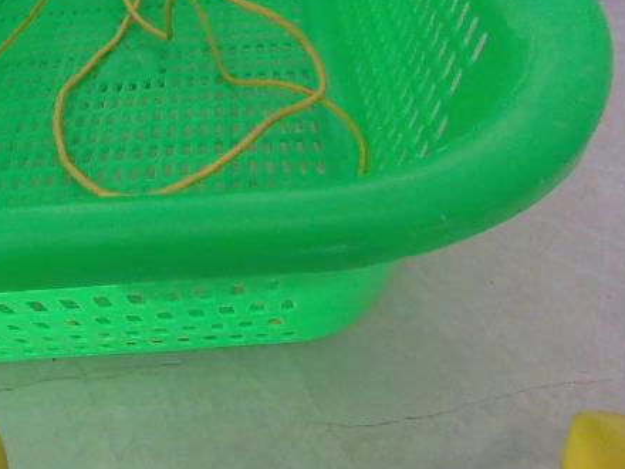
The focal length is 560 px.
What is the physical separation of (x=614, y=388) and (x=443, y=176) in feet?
0.389

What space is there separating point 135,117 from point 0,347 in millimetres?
124

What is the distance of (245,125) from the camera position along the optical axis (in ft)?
0.765

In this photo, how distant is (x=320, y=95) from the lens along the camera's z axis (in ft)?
0.717

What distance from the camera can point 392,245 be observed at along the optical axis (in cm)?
8.4

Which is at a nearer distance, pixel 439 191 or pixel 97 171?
pixel 439 191

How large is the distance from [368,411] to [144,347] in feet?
0.219

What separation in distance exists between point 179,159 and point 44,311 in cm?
11.0

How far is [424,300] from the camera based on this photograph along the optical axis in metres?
0.186

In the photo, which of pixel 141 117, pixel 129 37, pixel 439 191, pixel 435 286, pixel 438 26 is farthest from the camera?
pixel 129 37

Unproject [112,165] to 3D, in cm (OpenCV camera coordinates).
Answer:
(-8.0, -2.8, 21.8)

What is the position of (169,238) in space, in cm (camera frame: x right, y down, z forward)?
(-2.0, 0.0, 7.9)

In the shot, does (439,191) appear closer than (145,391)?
Yes

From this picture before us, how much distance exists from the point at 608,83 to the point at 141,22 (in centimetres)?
23.5

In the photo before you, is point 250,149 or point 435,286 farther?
point 250,149

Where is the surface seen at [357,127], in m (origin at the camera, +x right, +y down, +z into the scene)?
(0.017, -0.042, 0.220)

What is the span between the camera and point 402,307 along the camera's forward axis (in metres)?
0.185

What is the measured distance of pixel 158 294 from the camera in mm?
116

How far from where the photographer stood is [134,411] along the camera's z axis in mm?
161

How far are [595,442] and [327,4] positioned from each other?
0.246 metres

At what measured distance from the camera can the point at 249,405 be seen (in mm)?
163

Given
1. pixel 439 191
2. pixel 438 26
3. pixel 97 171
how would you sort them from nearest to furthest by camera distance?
pixel 439 191
pixel 438 26
pixel 97 171

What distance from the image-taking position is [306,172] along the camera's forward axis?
21.7 centimetres
